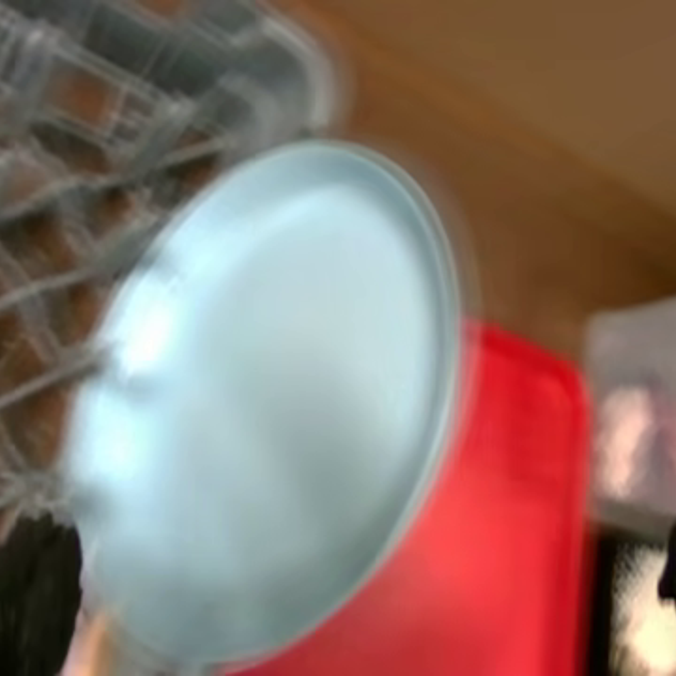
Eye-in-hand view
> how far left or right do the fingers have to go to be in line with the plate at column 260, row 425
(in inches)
left: 1.7 in
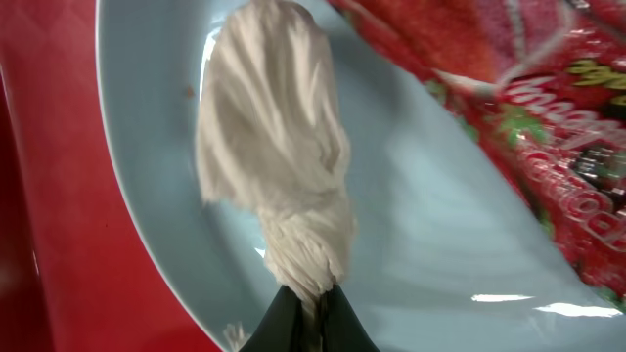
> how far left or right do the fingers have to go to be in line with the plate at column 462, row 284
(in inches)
right: 1.7 in
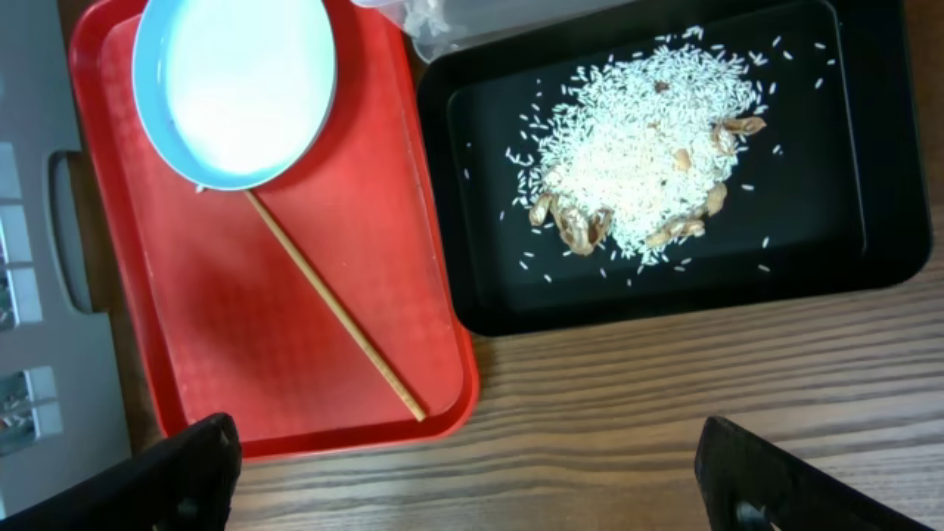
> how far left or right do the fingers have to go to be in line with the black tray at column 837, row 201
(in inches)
right: 8.9 in
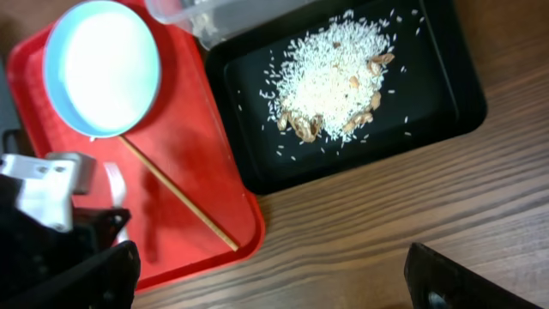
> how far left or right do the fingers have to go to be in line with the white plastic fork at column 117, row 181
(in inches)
left: 9.0 in
